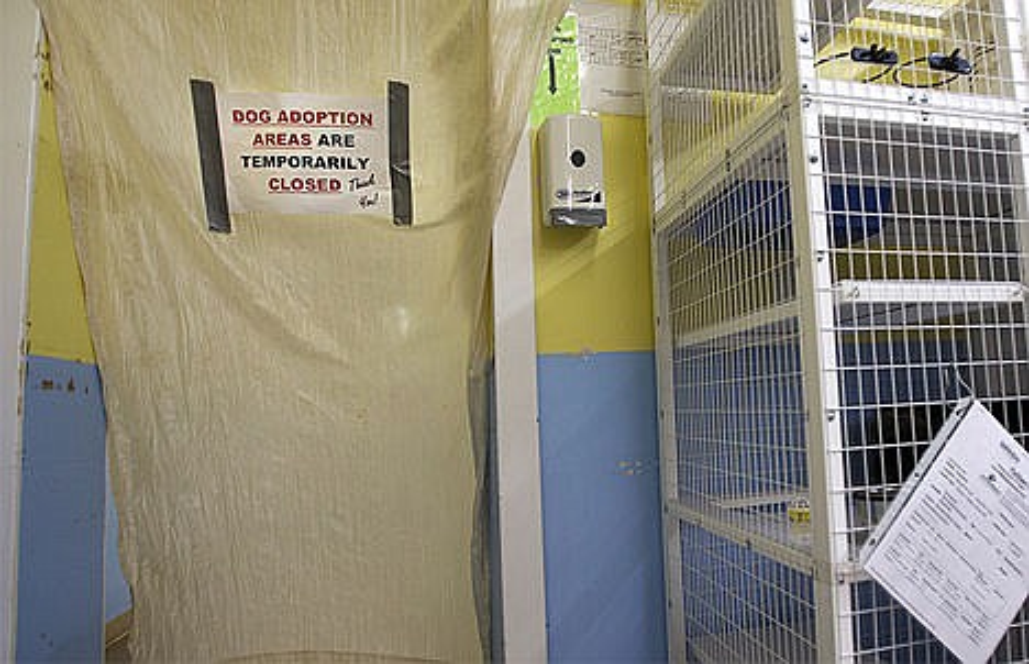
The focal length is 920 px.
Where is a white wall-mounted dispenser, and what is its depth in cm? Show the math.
Location: (572, 172)
Endpoints: (566, 115), (577, 225)
Size in pixels = √((577 - 566)² + (225 - 115)²) = 111 px
True size ≈ 22.0 cm
Distance = focal length × true size / size in pixels = 920 × 22.0 / 111 = 182.3 cm
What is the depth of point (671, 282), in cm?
189.6
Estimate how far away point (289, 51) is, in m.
1.53
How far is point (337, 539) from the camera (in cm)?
149.0
